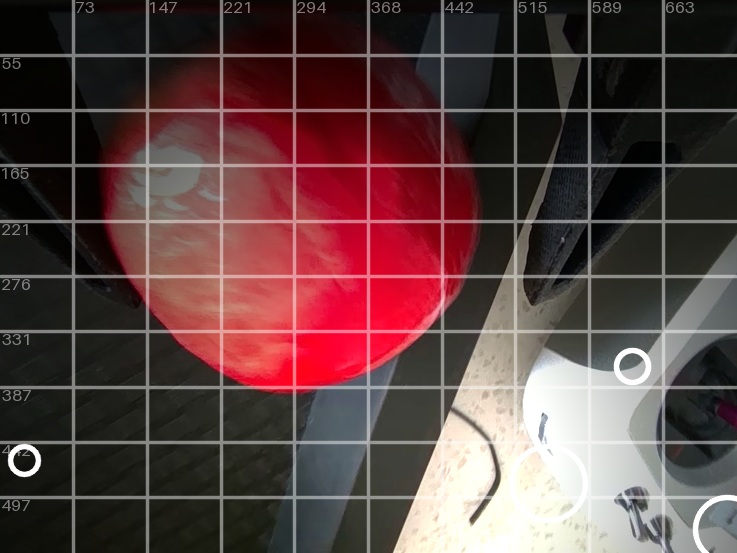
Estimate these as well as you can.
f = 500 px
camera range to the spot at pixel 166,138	84 mm
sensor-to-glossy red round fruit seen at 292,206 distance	83 mm
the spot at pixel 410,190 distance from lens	90 mm
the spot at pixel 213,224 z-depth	85 mm
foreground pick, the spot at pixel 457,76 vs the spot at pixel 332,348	The spot at pixel 332,348
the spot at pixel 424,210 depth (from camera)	93 mm
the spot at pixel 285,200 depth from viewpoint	83 mm
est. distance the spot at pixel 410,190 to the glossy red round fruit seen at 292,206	22 mm
